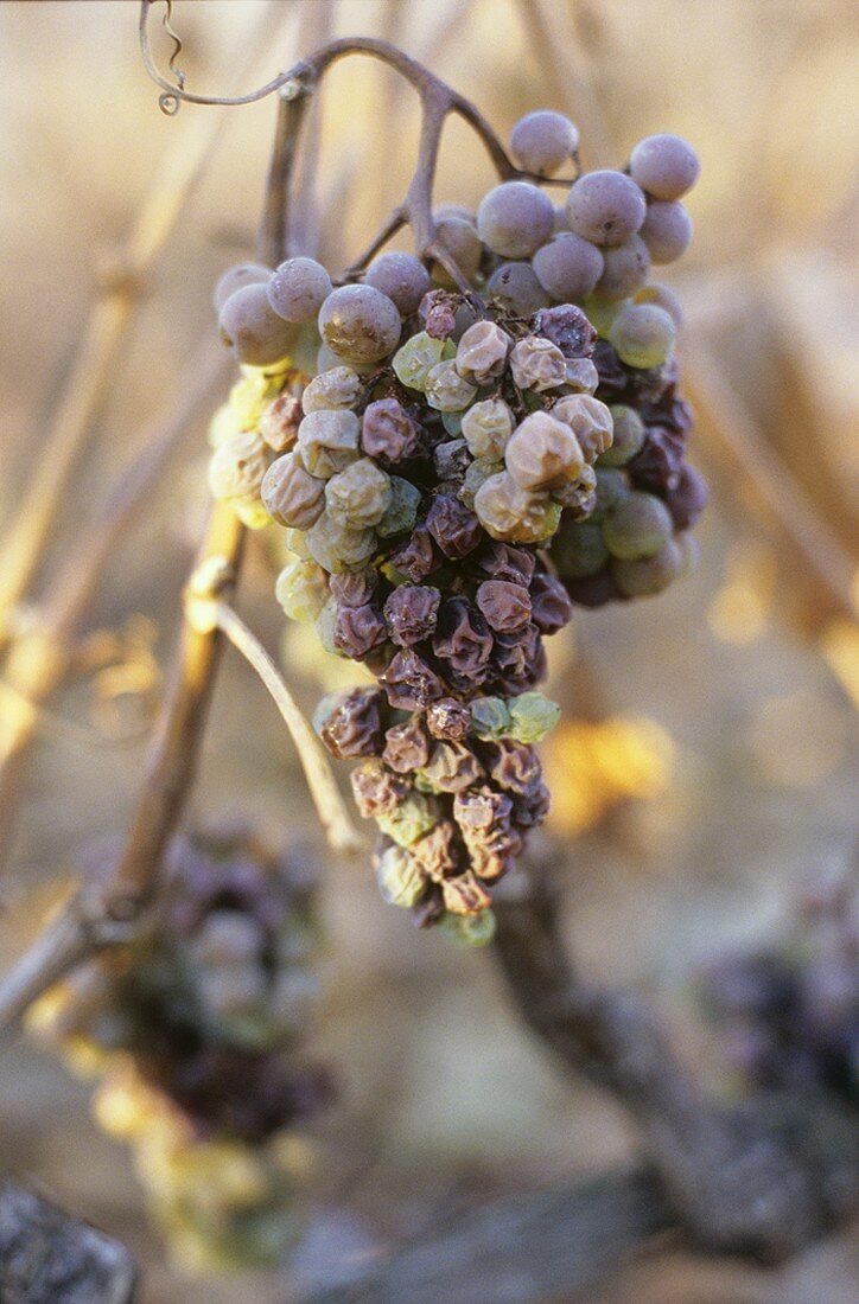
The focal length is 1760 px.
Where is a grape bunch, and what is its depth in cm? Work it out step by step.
Position in the image: (465, 484)
Opposite edges: (400, 901), (536, 113)
Span in pixels = √((536 − 400)² + (901 − 113)²) = 800 px
Real span ≈ 14.1 cm
Depth = focal length × real span ÷ span in pixels = 1760 × 14.1 ÷ 800 = 31.0 cm
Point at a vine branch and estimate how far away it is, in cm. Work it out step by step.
Position in the image: (282, 698)
Opposite edges: (198, 573), (358, 849)
Span in pixels = √((358 − 198)² + (849 − 573)²) = 319 px
Real span ≈ 6.2 cm
Depth = focal length × real span ÷ span in pixels = 1760 × 6.2 ÷ 319 = 34.2 cm
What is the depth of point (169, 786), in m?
0.401
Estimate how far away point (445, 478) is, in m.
0.303
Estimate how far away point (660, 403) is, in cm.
34.1
